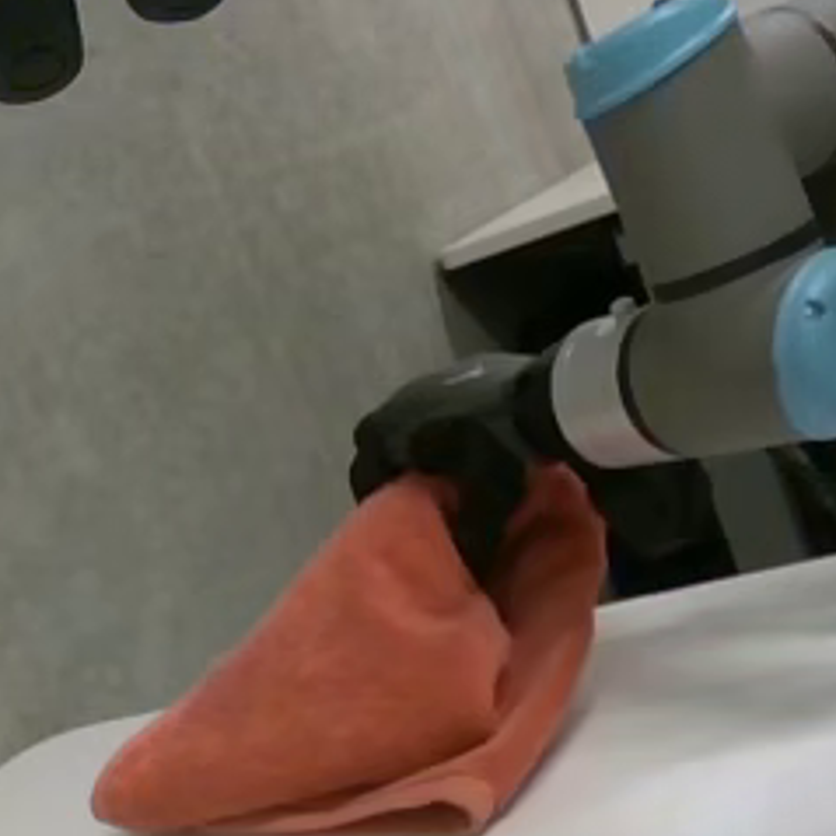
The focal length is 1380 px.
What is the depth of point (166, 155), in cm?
126.0
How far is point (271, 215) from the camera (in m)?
1.408
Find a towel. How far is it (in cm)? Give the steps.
Position in the image: (397, 701)
Edge pixels: (259, 835), (585, 499)
Size in pixels = sqrt((585 - 259)^2 + (835 - 499)^2) = 468 px
Real size ≈ 21.3 cm
Depth = focal length * real size / size in pixels = 1380 * 21.3 / 468 = 62.8 cm
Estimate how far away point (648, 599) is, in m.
0.729
